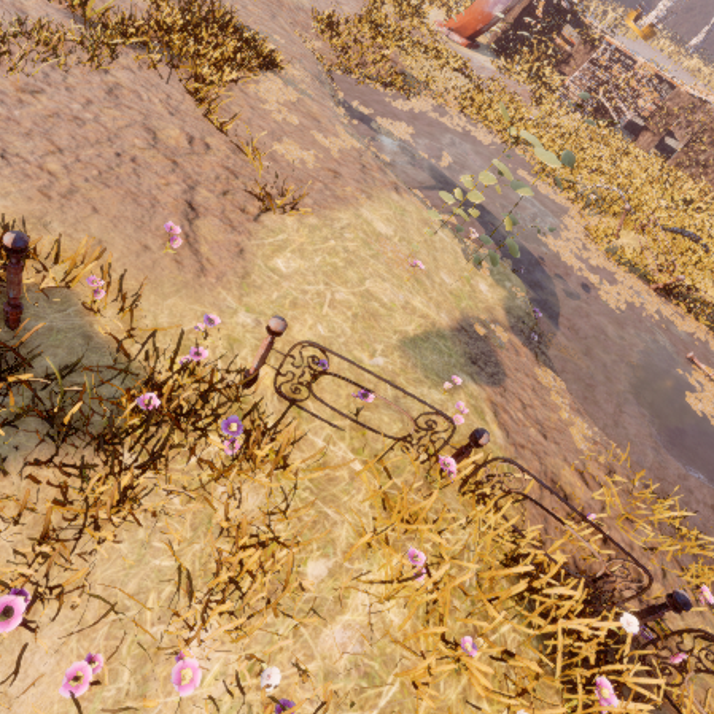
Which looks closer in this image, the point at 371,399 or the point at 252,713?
the point at 252,713

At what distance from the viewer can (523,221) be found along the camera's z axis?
40.7 ft

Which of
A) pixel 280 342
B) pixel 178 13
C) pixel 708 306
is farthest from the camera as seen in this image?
pixel 708 306

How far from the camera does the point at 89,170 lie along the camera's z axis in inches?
228

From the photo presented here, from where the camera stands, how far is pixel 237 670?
306 cm

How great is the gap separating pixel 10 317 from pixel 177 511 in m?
2.06

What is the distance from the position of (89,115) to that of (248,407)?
189 inches

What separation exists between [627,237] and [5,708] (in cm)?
1572

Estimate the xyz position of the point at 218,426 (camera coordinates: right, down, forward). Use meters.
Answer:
(-1.13, 0.55, 4.23)

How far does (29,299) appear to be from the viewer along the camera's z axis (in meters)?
4.40

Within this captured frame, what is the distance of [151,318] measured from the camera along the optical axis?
486cm

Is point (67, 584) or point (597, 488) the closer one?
point (67, 584)

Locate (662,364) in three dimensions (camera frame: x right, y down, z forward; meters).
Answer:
(6.22, 0.11, 10.48)

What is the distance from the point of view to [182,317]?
5020 mm

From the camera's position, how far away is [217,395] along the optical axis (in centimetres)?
464

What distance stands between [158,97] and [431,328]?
548cm

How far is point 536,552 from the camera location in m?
4.67

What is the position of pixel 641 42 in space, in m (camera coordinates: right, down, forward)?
(32.60, -36.18, 55.31)

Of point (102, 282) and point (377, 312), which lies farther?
point (377, 312)

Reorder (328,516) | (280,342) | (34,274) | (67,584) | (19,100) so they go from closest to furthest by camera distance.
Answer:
1. (67,584)
2. (328,516)
3. (34,274)
4. (280,342)
5. (19,100)

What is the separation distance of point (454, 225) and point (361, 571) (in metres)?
8.16

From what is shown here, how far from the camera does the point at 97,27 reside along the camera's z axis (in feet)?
25.4

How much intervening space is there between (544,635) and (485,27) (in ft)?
88.3
